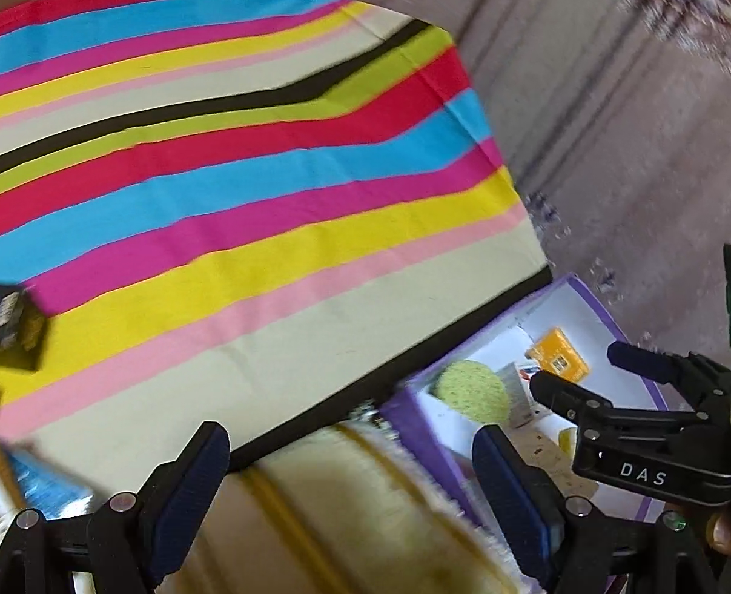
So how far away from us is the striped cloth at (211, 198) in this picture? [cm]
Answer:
Maybe 27.6 cm.
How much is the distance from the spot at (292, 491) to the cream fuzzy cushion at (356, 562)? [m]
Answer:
Looks like 0.047 m.
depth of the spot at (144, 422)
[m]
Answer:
The spot at (144, 422) sits about 0.163 m away.
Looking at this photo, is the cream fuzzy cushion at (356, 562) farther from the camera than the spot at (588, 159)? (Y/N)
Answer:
N
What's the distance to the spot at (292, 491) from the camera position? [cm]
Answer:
15.4 cm.
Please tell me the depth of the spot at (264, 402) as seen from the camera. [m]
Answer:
Approximately 0.196 m.
